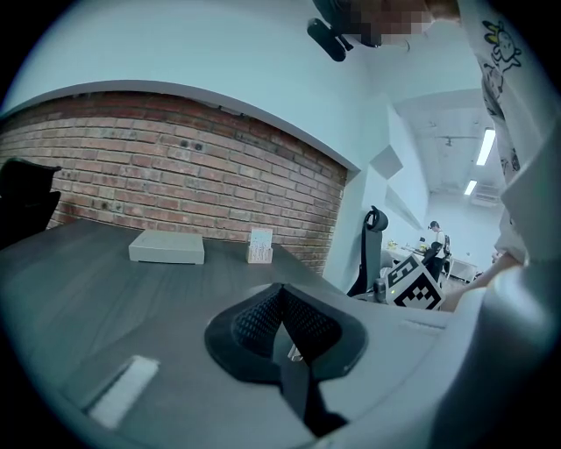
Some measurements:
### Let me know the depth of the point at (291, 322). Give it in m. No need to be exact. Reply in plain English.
Measured from the camera, the point at (291, 322) is 0.09 metres away.

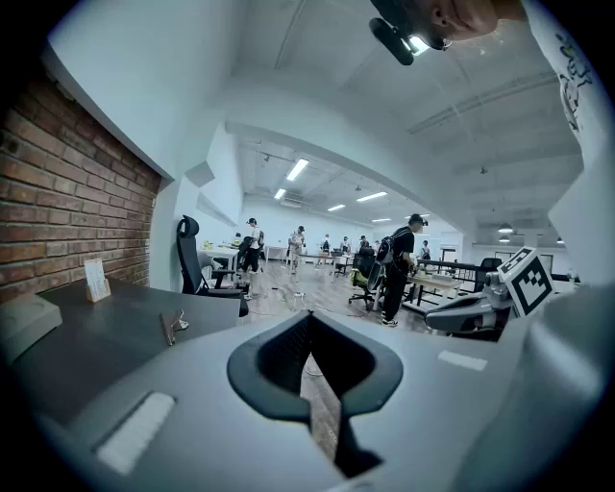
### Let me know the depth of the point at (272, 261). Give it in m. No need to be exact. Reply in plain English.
Measured from the camera, the point at (272, 261) is 5.16 metres away.

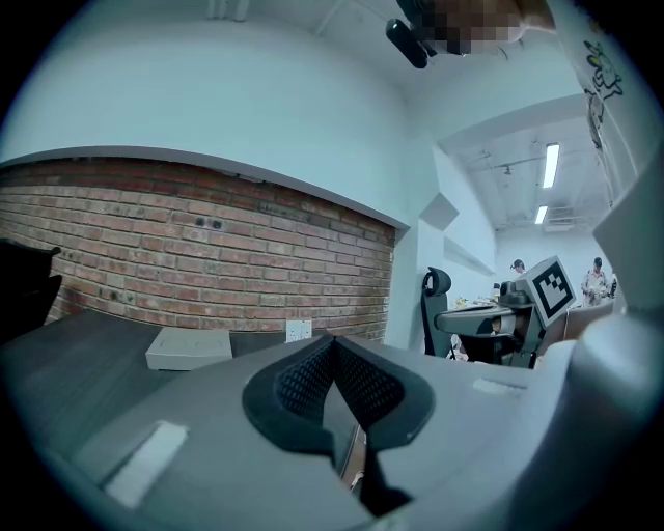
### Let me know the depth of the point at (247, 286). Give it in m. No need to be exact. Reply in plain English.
Measured from the camera, the point at (247, 286) is 0.61 metres away.

